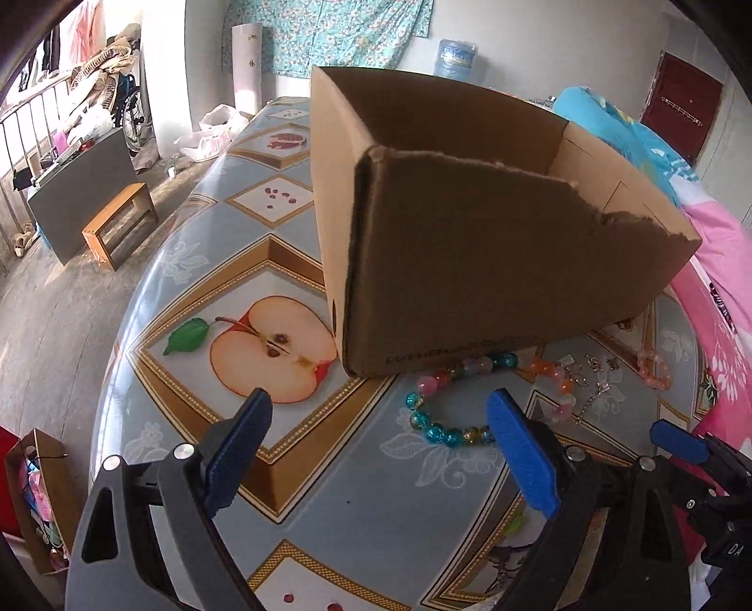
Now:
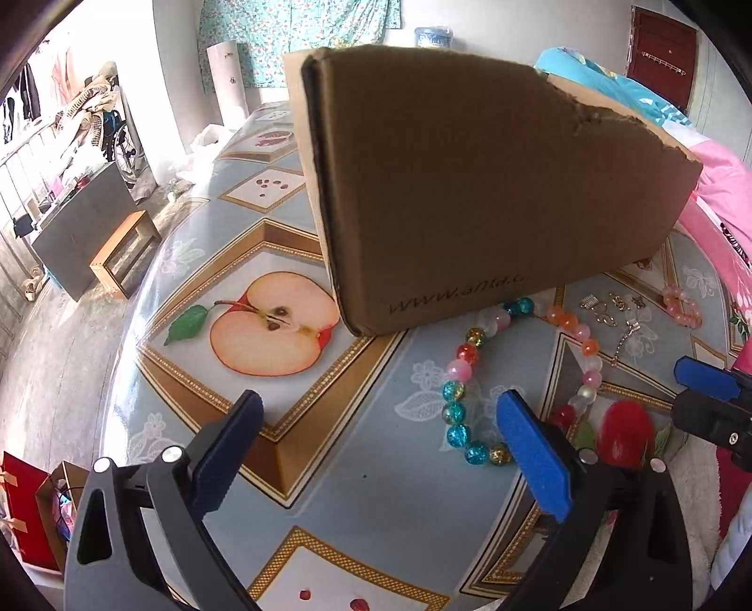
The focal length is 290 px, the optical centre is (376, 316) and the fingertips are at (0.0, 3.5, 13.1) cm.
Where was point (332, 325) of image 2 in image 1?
[329, 361]
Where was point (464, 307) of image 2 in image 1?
[451, 360]
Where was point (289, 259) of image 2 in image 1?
[292, 284]
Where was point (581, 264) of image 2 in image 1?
[565, 328]
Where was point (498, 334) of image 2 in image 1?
[479, 386]
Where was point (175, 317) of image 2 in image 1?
[175, 327]
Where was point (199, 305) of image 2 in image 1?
[200, 318]
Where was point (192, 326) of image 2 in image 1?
[192, 339]
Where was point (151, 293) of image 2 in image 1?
[150, 293]
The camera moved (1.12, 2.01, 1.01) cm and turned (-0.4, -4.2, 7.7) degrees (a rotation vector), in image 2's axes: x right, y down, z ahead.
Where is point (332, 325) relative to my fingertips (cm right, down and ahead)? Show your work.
Match in image 1: (329, 361)
Lens distortion: small
Corrected for the turn = (329, 361) rotated by (0.4, 4.2, -7.7) degrees = (357, 363)
Shift in y = 363 - 325 = 38 px
Pixels from centre = 363 - 316 = 47 px
Depth = (focal length * move down - pixels from centre * move ahead) / shift = (290 * 2.01 - 47 * 1.01) / 38 = (582.9 - 47.47) / 38 = 535.43 / 38 = 14.1 cm
Right of the camera = (x - centre x) * depth / focal length = (332 - 376) * 14.1 / 290 = -2.1 cm
Down from the camera = (y - centre y) * depth / focal length = (325 - 316) * 14.1 / 290 = 0.4 cm
Offset = (right, down, depth) - fingertips = (-2.1, 0.4, 14.1) - (0.0, 3.5, 13.1) = (-2.1, -3.1, 1.0) cm
Between the fingers? no
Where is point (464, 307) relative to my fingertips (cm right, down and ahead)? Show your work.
Match in image 1: (451, 360)
Lens distortion: small
Corrected for the turn = (451, 360) rotated by (0.4, 4.2, -7.7) degrees = (479, 347)
Shift in y = 347 - 307 = 40 px
Pixels from centre = 347 - 316 = 31 px
Depth = (focal length * move down - pixels from centre * move ahead) / shift = (290 * 2.01 - 31 * 1.01) / 40 = (582.9 - 31.31) / 40 = 551.59 / 40 = 13.8 cm
Right of the camera = (x - centre x) * depth / focal length = (464 - 376) * 13.8 / 290 = 4.2 cm
Down from the camera = (y - centre y) * depth / focal length = (307 - 316) * 13.8 / 290 = -0.4 cm
Offset = (right, down, depth) - fingertips = (4.2, -0.4, 13.8) - (0.0, 3.5, 13.1) = (4.2, -3.9, 0.7) cm
Between the fingers? no
